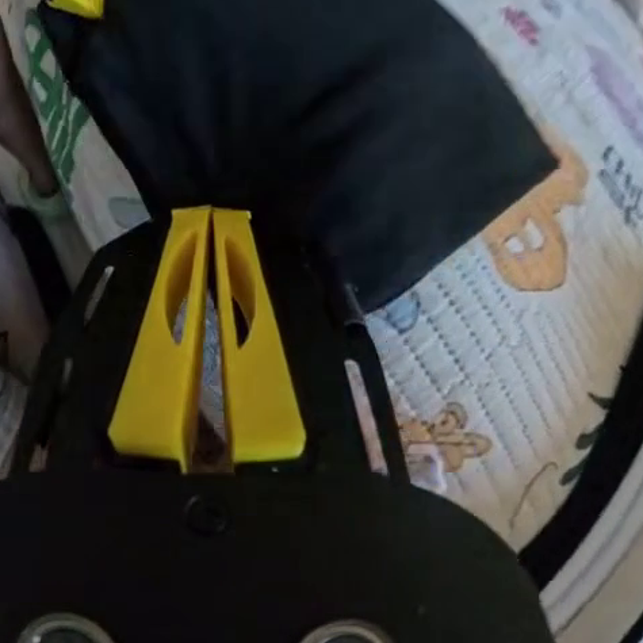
[INFO] the surface at column 226, row 534 depth value: 0.050 meters
[INFO] the surface at column 160, row 428 depth estimate: 0.062 meters
[INFO] the surface at column 159, row 332 distance to camera: 0.075 meters
[INFO] the surface at column 529, row 374 camera distance: 0.205 meters
[INFO] straight-line distance the surface at column 529, row 374 to the surface at column 493, row 33: 0.276 meters
[INFO] the surface at column 493, row 33 depth (from camera): 0.262 meters
